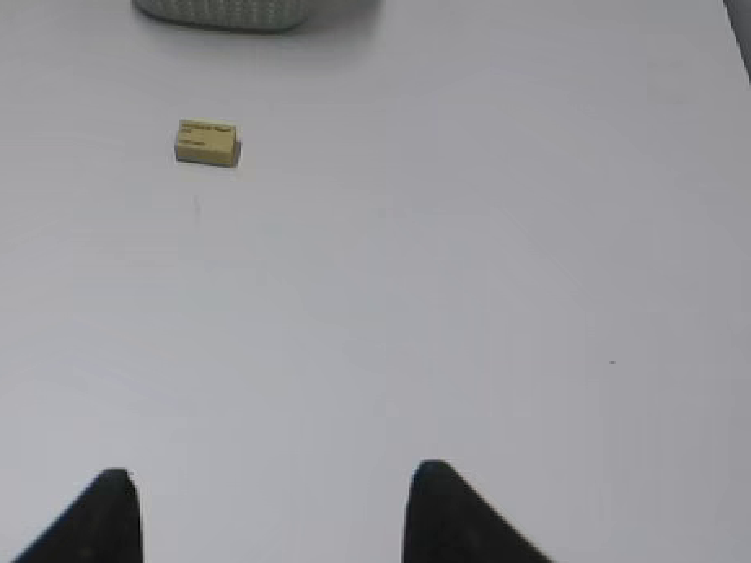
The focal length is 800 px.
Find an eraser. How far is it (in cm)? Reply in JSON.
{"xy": [204, 142], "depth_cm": 43.5}
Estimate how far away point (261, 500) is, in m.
0.341
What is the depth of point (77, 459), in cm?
34.9
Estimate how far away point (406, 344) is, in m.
0.383
